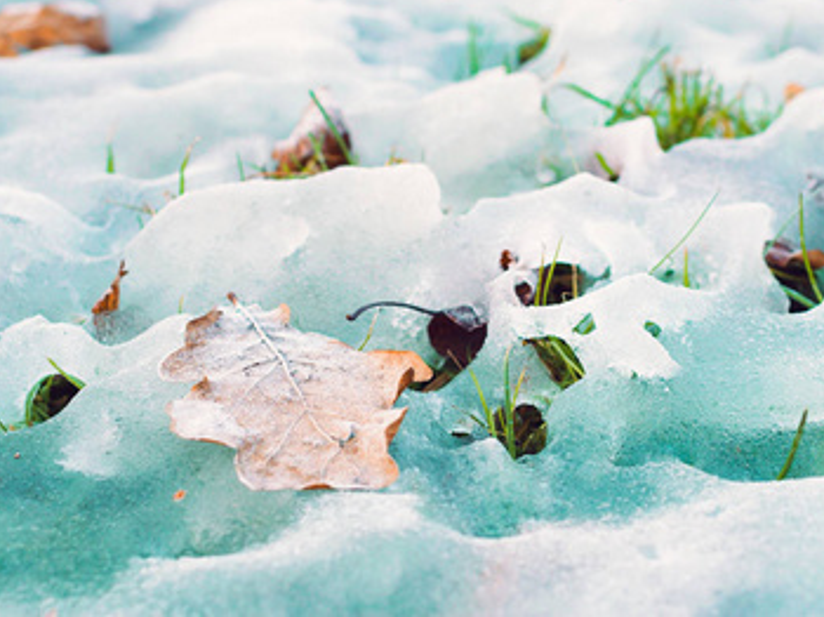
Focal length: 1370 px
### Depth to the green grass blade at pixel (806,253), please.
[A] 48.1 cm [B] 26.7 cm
A

